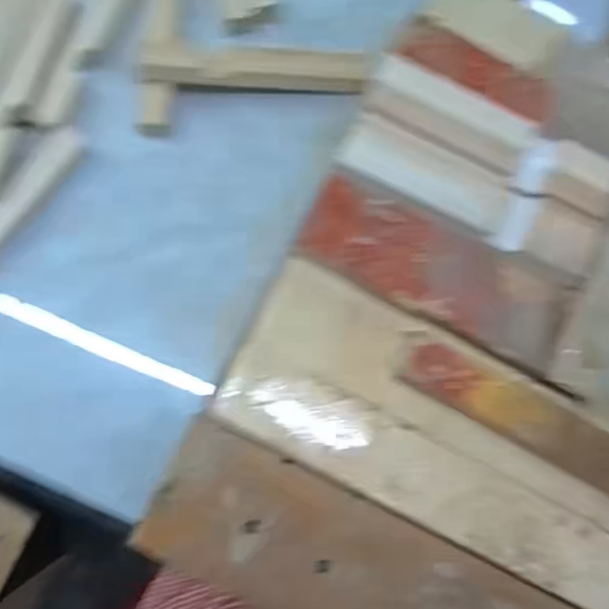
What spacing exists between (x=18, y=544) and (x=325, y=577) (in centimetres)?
35.4

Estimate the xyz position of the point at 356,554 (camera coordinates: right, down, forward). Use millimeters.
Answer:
(31, 151, 365)

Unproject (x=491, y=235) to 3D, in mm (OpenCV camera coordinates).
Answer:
(103, -36, 357)

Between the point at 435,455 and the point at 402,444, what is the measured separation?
2.1cm

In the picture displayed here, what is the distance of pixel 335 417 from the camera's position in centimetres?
35.6

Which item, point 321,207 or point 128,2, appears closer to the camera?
point 321,207

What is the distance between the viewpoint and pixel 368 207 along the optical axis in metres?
0.360

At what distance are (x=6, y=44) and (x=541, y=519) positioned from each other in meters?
0.429

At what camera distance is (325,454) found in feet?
1.159

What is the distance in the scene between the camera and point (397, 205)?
357 millimetres

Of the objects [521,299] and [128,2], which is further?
[128,2]

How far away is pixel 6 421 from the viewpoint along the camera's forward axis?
1.248 ft

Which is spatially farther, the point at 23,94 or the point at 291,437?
the point at 23,94

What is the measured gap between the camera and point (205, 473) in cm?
36.0

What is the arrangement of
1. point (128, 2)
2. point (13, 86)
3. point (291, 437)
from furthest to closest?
point (128, 2)
point (13, 86)
point (291, 437)

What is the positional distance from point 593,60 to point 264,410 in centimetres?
30.9

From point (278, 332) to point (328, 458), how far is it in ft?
0.255

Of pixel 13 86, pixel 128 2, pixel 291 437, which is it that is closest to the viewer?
pixel 291 437

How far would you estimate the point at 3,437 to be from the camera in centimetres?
38.0

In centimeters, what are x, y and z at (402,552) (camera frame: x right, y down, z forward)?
(5.9, 15.2, 37.1)

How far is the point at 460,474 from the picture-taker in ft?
1.176

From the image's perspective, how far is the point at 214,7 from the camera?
1.442ft
